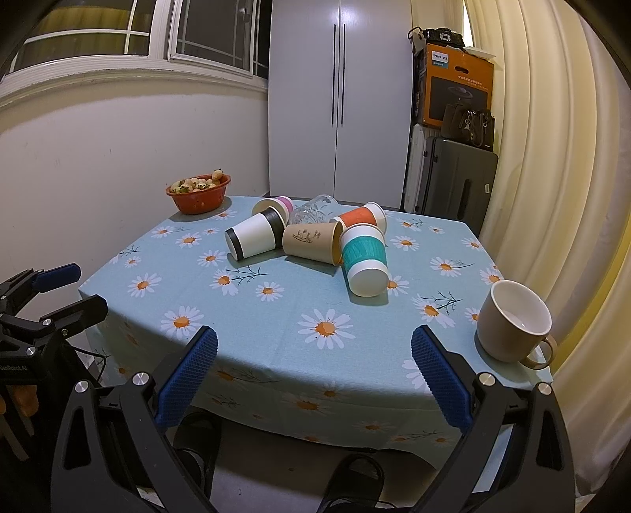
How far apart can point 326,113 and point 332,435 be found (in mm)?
1712

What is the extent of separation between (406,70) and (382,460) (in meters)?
1.947

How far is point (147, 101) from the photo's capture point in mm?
572

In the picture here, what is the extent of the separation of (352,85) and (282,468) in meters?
1.909

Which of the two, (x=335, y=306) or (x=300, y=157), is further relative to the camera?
(x=300, y=157)

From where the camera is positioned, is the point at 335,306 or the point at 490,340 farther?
the point at 335,306

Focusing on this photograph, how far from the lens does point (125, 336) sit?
29.4 centimetres

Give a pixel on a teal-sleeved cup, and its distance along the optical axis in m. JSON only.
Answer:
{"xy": [364, 257], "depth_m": 0.312}

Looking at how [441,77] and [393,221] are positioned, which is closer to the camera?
[393,221]

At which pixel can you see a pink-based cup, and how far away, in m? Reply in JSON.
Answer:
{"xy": [275, 203], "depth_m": 0.446}

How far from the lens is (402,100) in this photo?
1264mm

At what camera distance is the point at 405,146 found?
1.433 metres

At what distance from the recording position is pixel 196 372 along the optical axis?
86mm

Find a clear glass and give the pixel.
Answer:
[312,209]

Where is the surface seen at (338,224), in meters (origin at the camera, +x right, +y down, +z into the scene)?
(0.041, -0.060, 0.375)

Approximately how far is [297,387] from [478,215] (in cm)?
130.2

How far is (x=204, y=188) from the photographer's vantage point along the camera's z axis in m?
0.560

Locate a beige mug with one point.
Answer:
[513, 322]

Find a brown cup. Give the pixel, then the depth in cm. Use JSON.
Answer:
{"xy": [312, 242], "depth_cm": 36.6}

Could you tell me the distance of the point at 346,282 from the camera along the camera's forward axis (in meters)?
0.357

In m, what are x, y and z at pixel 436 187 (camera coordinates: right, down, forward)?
(0.637, -0.388, 1.088)

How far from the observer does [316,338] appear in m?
0.268

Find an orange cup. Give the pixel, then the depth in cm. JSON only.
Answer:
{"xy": [360, 216], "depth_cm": 42.4}
